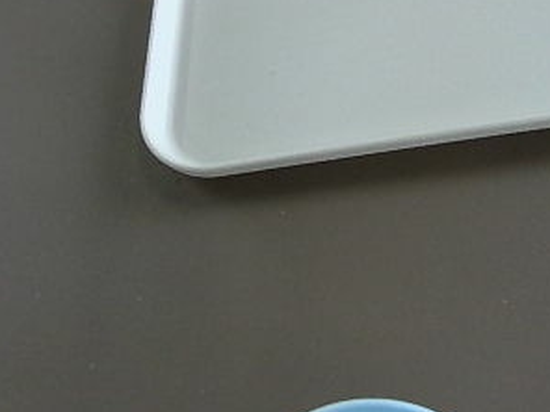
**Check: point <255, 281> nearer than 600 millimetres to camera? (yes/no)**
yes

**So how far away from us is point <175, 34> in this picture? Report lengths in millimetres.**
Roughly 389 millimetres from the viewpoint.

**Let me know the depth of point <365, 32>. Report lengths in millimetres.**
The depth is 360 millimetres.

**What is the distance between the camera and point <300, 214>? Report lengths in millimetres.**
The camera is 331 millimetres from point <300, 214>.

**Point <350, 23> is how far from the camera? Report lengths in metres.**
I'd estimate 0.365 metres.

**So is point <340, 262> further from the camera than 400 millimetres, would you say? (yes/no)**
no

